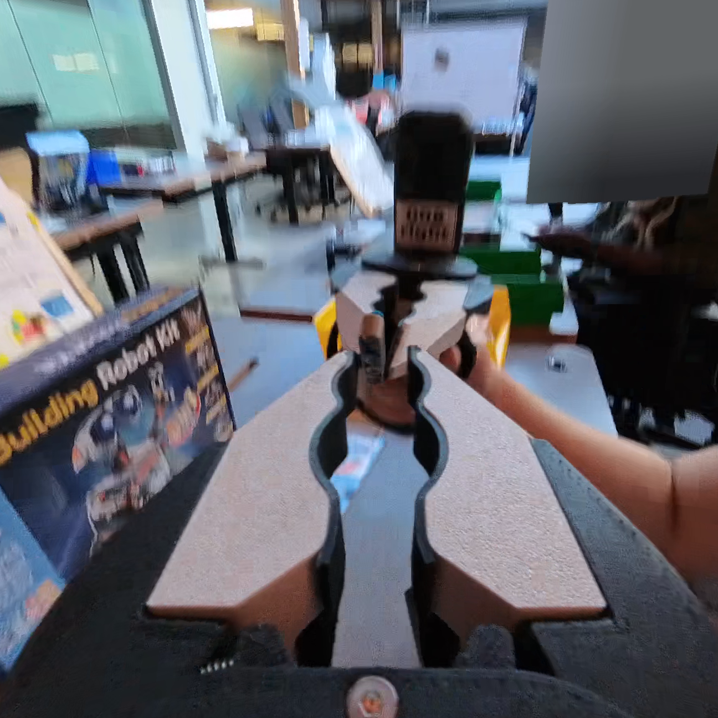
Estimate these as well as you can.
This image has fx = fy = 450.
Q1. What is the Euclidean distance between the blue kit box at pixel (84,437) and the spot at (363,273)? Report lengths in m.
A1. 0.268m.

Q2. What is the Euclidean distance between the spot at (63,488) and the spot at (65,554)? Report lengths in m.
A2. 0.055m.

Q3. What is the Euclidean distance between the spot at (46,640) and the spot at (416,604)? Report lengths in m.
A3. 0.391m.

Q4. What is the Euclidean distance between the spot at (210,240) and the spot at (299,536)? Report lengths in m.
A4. 4.573m.

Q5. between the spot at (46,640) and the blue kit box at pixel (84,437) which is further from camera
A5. The blue kit box at pixel (84,437).

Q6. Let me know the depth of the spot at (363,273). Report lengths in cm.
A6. 26.5cm.

